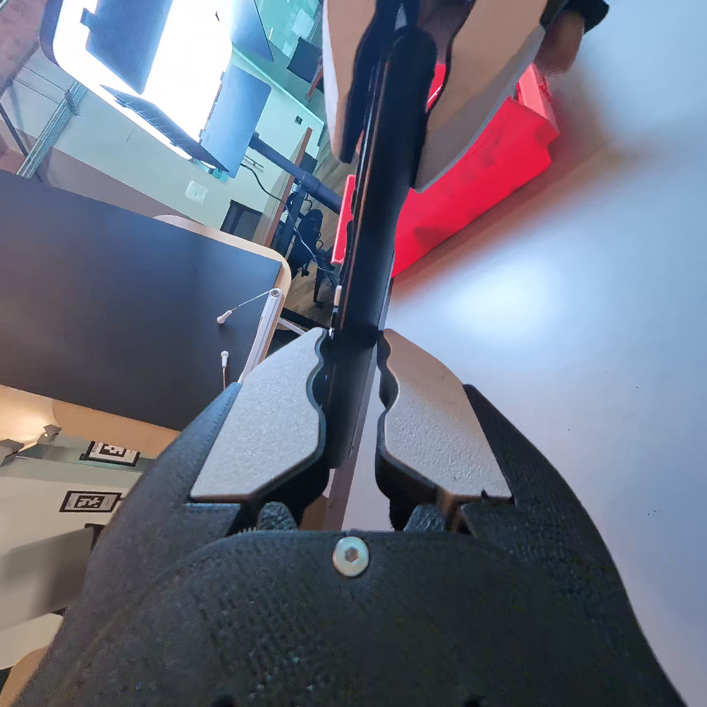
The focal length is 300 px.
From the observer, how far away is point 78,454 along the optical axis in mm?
4521

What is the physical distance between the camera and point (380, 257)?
116 millimetres

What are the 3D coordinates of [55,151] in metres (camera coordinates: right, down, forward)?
(-3.680, -2.495, 3.657)

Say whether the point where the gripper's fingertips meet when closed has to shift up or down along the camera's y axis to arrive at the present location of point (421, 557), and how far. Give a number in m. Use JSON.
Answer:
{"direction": "down", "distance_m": 0.043}

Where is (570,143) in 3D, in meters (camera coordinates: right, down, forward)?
(0.223, -0.216, 0.305)

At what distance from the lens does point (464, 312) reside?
13.61 inches

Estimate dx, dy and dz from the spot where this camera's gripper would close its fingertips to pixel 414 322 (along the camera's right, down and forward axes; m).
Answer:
(0.086, -0.034, 0.269)

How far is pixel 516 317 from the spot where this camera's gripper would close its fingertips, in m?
0.216

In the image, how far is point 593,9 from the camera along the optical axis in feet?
0.377

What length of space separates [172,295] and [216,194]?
199.86 inches

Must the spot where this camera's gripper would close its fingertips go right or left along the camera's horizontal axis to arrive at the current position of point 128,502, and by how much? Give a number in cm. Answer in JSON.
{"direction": "left", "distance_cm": 4.6}

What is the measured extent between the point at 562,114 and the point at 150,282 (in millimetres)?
561

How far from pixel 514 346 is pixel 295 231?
2250 mm

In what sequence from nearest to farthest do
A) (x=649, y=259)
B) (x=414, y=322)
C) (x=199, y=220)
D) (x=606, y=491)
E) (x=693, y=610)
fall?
(x=693, y=610)
(x=606, y=491)
(x=649, y=259)
(x=414, y=322)
(x=199, y=220)

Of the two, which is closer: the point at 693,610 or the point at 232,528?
the point at 232,528

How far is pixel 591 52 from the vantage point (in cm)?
32.1

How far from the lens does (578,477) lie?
207mm

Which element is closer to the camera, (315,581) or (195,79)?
(315,581)

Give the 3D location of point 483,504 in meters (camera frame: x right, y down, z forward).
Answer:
(0.027, 0.032, 0.062)

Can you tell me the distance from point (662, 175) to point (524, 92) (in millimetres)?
165

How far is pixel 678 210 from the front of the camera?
0.212 metres

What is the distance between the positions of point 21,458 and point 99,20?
17.134 ft

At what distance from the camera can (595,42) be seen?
321mm

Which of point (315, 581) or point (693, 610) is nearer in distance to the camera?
point (315, 581)

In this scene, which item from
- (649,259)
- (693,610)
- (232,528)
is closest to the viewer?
(232,528)

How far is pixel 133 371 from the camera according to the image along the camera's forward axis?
0.410m

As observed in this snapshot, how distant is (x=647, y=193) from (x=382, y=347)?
277 millimetres
